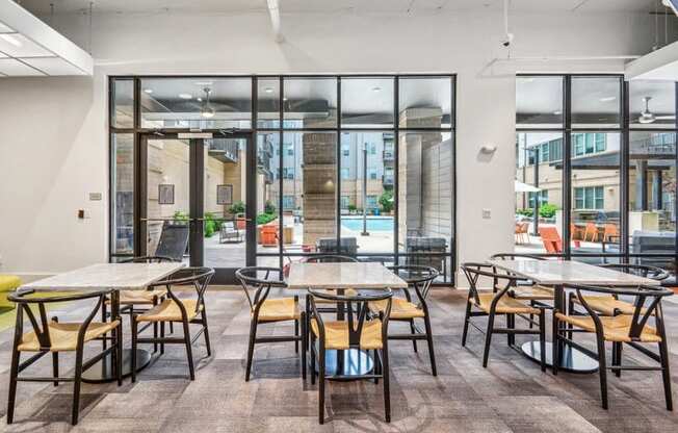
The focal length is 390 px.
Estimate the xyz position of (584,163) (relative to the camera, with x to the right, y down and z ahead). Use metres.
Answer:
(3.89, -0.83, 6.14)

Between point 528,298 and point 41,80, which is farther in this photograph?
point 41,80

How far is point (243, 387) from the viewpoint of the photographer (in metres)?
2.82

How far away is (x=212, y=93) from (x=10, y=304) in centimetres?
400

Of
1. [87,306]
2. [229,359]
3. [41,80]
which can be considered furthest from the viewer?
[41,80]

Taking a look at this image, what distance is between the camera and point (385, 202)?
620 cm

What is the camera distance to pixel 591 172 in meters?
6.16

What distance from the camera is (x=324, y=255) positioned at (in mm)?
4262

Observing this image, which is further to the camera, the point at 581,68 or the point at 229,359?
the point at 581,68

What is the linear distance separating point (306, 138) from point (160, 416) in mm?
4488

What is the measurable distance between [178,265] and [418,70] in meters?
4.56

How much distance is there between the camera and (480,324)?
429cm

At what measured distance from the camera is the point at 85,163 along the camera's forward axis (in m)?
5.99

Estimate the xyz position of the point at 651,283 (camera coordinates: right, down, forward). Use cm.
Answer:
(227, 49, 282)

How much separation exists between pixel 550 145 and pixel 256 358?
18.3ft

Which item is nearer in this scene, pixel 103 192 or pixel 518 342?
pixel 518 342

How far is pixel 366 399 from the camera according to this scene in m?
2.65

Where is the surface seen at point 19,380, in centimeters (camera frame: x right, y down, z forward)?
(-196, 100, 238)

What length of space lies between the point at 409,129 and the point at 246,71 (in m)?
2.68

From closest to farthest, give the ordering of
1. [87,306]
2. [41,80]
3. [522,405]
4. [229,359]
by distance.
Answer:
[522,405], [229,359], [87,306], [41,80]

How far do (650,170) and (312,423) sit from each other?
671 centimetres

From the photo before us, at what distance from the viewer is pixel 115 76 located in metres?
6.05

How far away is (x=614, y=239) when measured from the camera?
6.23 meters
